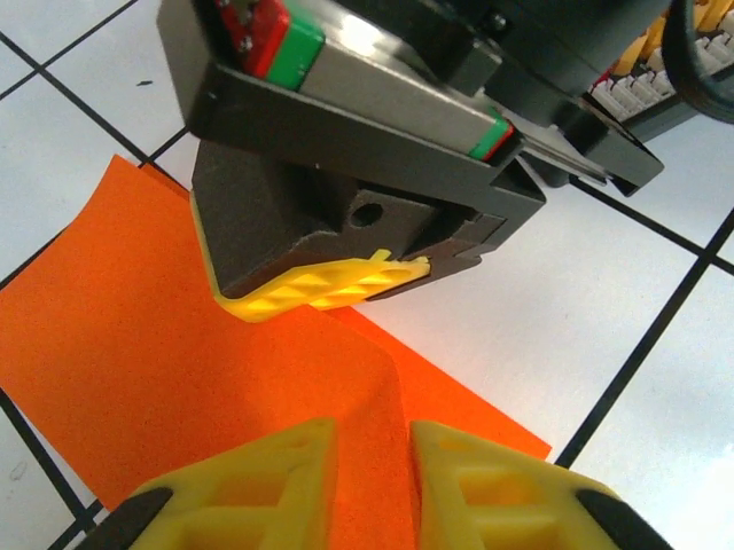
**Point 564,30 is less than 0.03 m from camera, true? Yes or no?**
no

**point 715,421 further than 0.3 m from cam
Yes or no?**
no

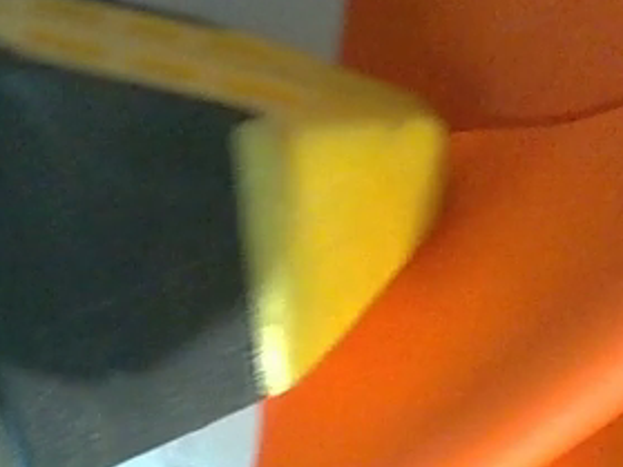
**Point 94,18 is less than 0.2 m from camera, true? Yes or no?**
yes

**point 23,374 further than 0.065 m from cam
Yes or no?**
yes

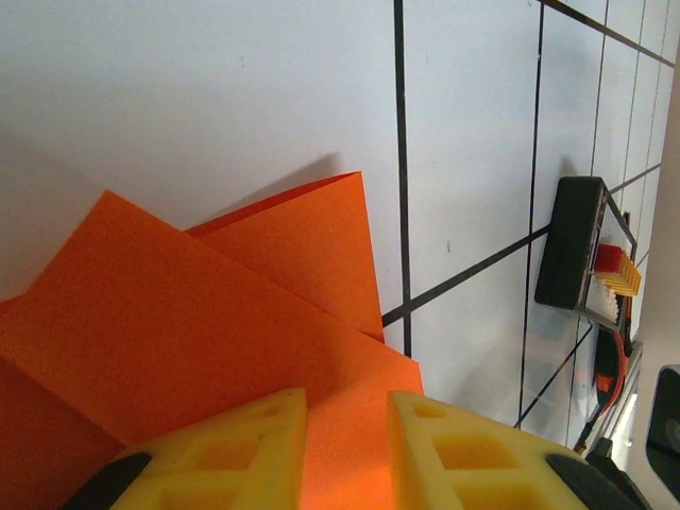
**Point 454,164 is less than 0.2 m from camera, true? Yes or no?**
yes

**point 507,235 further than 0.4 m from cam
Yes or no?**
no

